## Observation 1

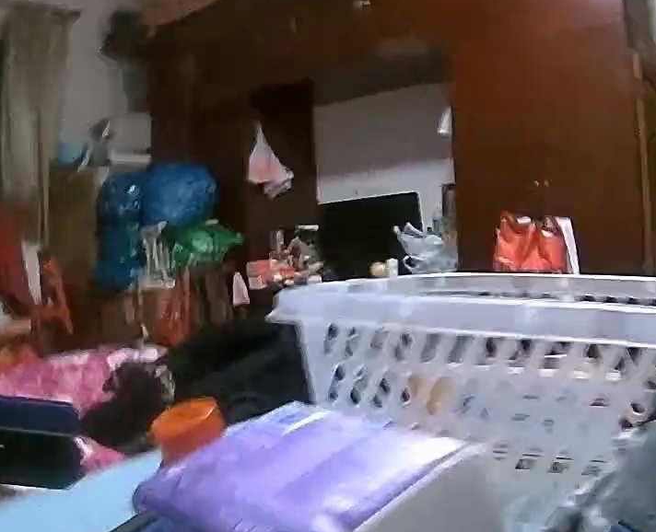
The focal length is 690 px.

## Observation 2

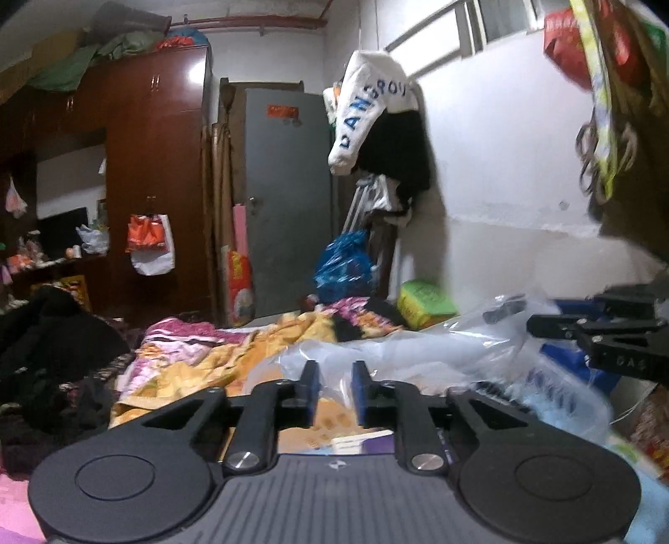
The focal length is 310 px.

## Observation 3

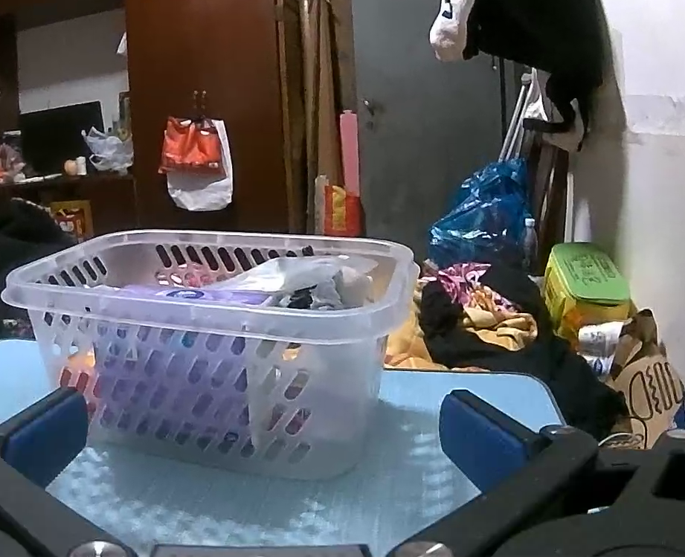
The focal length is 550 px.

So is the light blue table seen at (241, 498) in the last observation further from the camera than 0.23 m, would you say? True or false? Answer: true
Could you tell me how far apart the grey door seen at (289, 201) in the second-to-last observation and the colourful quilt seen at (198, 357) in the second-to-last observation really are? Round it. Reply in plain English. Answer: Measured in 3D, the distance from the grey door seen at (289, 201) in the second-to-last observation to the colourful quilt seen at (198, 357) in the second-to-last observation is 1.8 m.
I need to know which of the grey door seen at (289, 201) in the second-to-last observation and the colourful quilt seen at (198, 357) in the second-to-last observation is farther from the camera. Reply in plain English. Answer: Of the grey door seen at (289, 201) in the second-to-last observation and the colourful quilt seen at (198, 357) in the second-to-last observation, the more remote from the camera is the grey door.
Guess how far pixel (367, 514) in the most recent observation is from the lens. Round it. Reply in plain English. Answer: The distance between the lens and pixel (367, 514) in the most recent observation is 0.3 m.
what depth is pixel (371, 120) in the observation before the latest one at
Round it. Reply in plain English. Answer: Pixel (371, 120) in the observation before the latest one lies at roughly 1.0 m from the camera.
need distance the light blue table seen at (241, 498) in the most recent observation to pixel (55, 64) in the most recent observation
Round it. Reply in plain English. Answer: As the crow flies, the light blue table seen at (241, 498) in the most recent observation to pixel (55, 64) in the most recent observation is 3.4 m.
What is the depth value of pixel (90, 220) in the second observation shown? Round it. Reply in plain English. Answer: Pixel (90, 220) in the second observation shown lies at roughly 2.1 m from the camera.
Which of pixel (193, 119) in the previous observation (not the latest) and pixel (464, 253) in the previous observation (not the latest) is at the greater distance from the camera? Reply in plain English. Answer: From the camera's viewpoint, the farther of pixel (193, 119) in the previous observation (not the latest) and pixel (464, 253) in the previous observation (not the latest) is pixel (193, 119) in the previous observation (not the latest).
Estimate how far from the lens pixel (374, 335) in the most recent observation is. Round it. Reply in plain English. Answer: Pixel (374, 335) in the most recent observation is at a depth of 0.3 m.
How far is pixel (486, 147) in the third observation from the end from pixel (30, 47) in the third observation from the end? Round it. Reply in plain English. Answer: distance from pixel (486, 147) in the third observation from the end to pixel (30, 47) in the third observation from the end is roughly 2.7 m
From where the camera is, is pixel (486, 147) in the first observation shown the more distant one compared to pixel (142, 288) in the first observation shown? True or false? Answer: false
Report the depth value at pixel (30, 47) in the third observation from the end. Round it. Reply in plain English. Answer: The estimated depth of pixel (30, 47) in the third observation from the end from the camera is 3.7 m.
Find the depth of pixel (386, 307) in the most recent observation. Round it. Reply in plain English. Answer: The range from the camera to pixel (386, 307) in the most recent observation is 0.3 m.
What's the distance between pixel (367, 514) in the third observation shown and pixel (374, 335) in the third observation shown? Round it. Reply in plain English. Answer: The 3D distance between pixel (367, 514) in the third observation shown and pixel (374, 335) in the third observation shown comes to 0.1 m.
